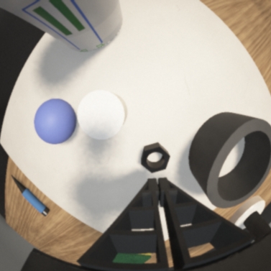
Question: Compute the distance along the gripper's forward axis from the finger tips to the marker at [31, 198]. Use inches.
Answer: Approx. 1.1in.

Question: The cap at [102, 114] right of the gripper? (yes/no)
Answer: no

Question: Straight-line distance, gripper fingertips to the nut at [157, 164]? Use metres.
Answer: 0.034m.

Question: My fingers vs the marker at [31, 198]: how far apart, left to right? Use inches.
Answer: Roughly 7.8in to the left for the marker at [31, 198].

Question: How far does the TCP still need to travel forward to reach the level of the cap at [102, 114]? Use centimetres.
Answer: Roughly 1.1cm ahead of the tips.

